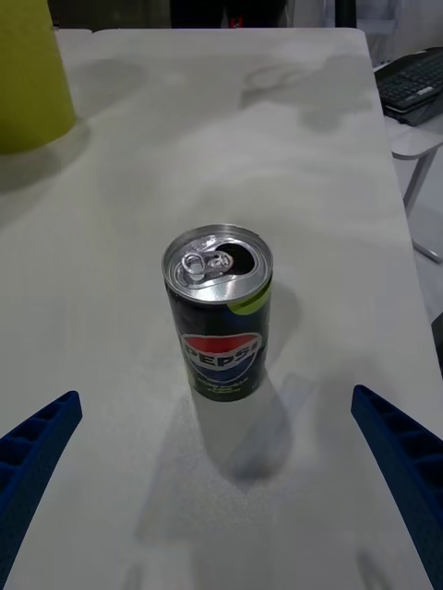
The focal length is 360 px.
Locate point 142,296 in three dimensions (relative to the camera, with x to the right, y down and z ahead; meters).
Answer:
(-0.064, 0.000, 0.297)

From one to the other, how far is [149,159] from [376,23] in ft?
7.521

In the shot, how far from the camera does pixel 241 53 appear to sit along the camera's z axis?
26.59 inches

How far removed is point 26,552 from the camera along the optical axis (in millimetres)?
186

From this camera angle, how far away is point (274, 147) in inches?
17.51

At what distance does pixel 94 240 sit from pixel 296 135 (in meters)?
0.290

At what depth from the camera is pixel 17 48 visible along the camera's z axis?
15.73 inches

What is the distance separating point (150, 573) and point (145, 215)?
0.294m

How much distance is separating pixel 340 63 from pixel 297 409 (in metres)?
0.632

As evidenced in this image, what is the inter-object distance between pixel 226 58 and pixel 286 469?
27.75 inches

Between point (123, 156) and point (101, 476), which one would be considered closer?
point (101, 476)

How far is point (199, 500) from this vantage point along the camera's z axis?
198 mm

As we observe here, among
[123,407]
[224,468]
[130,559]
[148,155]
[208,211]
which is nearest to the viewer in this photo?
[130,559]

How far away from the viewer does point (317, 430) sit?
0.219 metres

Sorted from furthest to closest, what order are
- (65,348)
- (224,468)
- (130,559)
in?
1. (65,348)
2. (224,468)
3. (130,559)

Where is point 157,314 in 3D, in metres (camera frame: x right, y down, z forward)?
(-0.049, 0.014, 0.284)

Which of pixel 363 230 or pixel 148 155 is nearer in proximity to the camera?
pixel 363 230

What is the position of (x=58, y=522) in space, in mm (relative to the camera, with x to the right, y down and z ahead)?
(-87, 122, 194)

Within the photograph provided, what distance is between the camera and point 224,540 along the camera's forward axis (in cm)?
18.5

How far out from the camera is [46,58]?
0.436 m

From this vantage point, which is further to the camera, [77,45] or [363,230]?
[77,45]

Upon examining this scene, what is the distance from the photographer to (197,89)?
573 millimetres

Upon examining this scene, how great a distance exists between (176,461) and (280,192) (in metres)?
0.282
